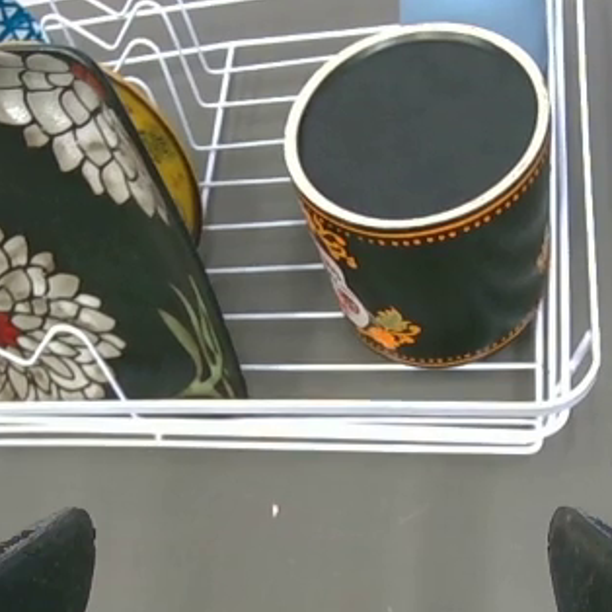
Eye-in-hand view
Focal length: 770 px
Q: Would the dark mug near (420, 131) make it through a 200 mm-wide passage?
A: yes
Q: Need the dark mug near (420, 131)'s length. Reply in plain English.
A: It's 149 mm long.
Q: Which has the larger depth value, the small round yellow patterned plate near (168, 151) or the dark mug near (420, 131)? Reply in plain English.
A: Farther: the small round yellow patterned plate
Q: How far off is the rack near (250, 223) from whoever took this picture? Reply in plain English.
A: Close to 455 mm.
